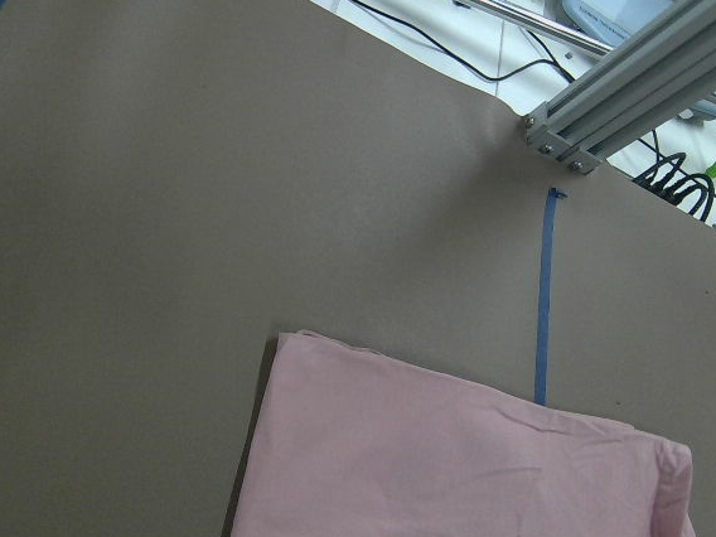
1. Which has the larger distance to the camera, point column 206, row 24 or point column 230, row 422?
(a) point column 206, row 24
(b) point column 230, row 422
a
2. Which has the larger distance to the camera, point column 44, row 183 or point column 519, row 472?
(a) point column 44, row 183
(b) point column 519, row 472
b
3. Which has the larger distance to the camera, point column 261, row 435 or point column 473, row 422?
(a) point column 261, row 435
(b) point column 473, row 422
b
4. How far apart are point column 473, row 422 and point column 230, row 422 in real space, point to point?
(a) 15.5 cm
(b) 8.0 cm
a
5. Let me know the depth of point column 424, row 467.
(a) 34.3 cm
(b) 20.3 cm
a
